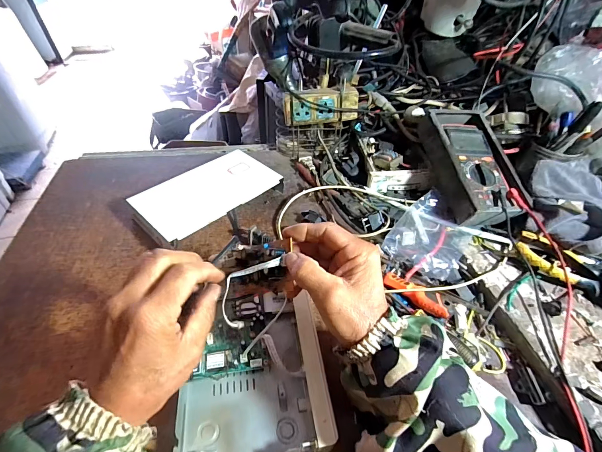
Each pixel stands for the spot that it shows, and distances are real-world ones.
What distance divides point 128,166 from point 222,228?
25.9 cm

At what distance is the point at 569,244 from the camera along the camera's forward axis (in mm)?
430

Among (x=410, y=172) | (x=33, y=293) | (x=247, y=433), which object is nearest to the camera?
(x=247, y=433)

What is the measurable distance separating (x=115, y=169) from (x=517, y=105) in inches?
31.86

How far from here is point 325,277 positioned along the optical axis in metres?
0.27

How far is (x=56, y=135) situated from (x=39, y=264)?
7.859ft

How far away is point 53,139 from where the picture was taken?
221.5 cm

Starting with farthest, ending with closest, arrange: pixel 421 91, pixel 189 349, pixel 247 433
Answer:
1. pixel 421 91
2. pixel 247 433
3. pixel 189 349

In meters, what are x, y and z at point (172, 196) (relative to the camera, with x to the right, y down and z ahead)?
(-0.204, -0.047, 0.506)

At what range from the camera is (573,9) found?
66.4 cm

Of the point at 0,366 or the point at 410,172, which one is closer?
the point at 0,366

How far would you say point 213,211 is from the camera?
0.49 meters

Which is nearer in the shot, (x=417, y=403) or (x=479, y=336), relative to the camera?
(x=417, y=403)

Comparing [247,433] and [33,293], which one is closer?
[247,433]

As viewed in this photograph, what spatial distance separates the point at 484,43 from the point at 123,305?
92.9cm

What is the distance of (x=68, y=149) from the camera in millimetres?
2160

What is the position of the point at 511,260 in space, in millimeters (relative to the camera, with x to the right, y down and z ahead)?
(299, 49, 452)

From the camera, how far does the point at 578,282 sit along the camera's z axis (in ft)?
1.36

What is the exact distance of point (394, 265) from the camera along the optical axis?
47.3 cm

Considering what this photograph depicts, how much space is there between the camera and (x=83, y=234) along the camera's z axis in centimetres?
49.0

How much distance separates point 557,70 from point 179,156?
0.71 m

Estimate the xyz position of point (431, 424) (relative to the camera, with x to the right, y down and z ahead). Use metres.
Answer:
(0.099, 0.150, 0.241)

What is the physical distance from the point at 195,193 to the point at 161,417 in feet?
1.03
